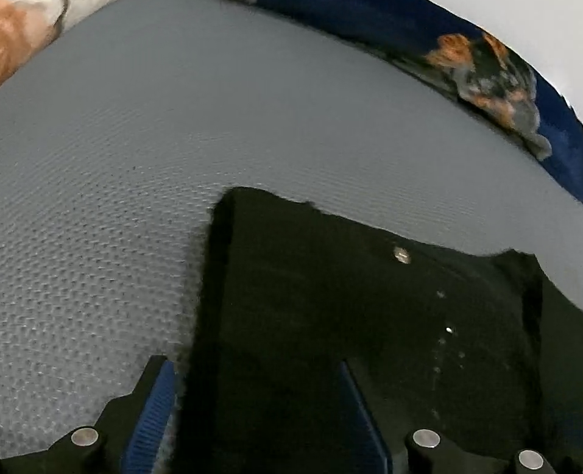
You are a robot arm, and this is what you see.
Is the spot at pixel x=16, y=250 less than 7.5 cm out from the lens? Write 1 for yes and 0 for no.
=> 0
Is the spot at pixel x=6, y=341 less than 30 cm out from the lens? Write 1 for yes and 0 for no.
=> 1
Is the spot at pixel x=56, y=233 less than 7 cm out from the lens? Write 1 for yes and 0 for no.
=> 0
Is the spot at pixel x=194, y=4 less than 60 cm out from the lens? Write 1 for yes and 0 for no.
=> 1
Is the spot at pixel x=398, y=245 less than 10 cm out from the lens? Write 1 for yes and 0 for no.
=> 0
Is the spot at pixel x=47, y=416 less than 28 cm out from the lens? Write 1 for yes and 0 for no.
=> 1
